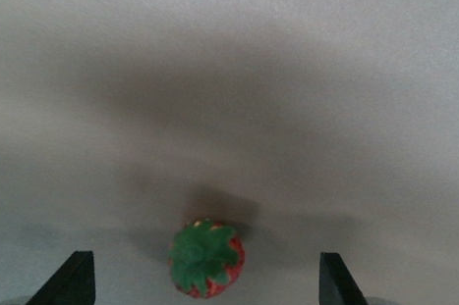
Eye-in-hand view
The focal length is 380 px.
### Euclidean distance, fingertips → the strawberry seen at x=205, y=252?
Looks like 0.6 inches.

